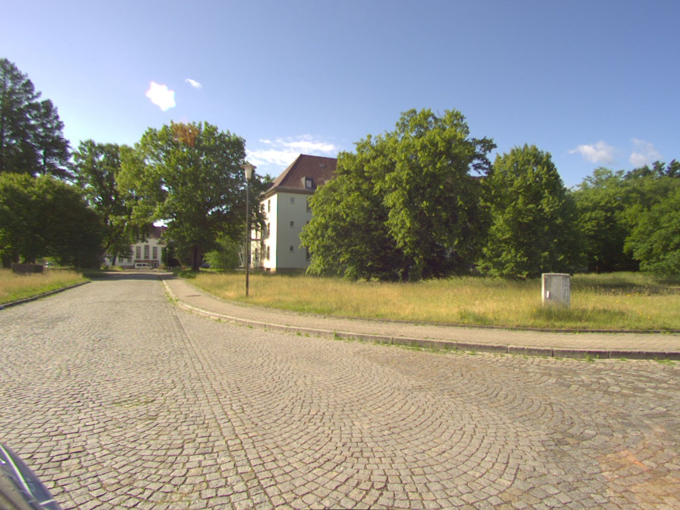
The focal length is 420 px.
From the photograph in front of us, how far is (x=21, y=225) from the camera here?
45.0 meters

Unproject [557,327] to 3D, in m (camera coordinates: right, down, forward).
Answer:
(4.82, 1.56, 9.28)

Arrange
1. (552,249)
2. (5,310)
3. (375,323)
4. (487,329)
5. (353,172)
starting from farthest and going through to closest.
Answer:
(552,249)
(353,172)
(5,310)
(375,323)
(487,329)

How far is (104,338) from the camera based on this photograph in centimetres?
908

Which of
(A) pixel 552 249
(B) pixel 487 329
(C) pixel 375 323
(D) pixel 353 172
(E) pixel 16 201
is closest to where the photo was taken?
(B) pixel 487 329

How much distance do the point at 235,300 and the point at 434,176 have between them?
1402 cm

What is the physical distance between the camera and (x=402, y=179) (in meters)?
24.0

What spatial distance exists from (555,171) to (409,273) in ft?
60.2

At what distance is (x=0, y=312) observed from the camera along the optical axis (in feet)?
51.5

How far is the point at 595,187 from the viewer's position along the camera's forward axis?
70.6 meters

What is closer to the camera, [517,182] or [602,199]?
[517,182]

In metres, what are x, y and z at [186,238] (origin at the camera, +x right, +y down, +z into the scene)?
(-16.63, -1.76, 46.44)

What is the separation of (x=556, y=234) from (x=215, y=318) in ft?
114

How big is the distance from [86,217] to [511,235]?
4558cm

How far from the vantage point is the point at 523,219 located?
35978 mm

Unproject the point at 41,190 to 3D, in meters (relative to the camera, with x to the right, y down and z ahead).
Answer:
(-32.56, -6.89, 46.93)

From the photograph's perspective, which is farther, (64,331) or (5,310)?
(5,310)

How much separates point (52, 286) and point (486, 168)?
31.2 m

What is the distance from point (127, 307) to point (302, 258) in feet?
150

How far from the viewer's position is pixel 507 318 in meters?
10.2

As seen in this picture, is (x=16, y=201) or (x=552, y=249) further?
(x=16, y=201)

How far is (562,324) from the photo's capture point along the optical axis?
30.9 ft

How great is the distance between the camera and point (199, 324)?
11.9 meters
